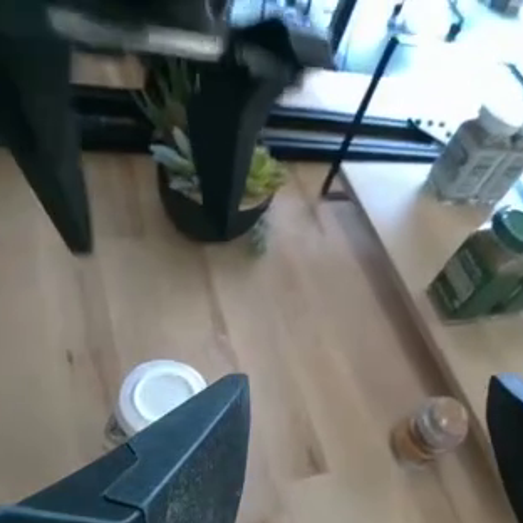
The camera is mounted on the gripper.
The spice jar at (431, 433) width?
Answer:
3.4 cm.
